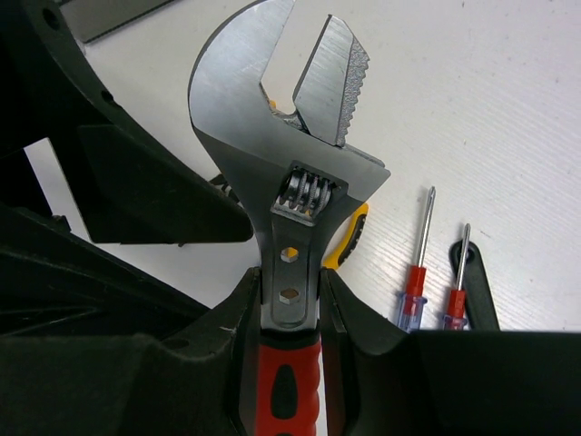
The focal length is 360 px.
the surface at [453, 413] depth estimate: 3cm.
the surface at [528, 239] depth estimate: 30cm.
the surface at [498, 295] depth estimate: 30cm.
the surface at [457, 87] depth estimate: 32cm.
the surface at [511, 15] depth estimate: 31cm.
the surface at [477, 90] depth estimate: 31cm.
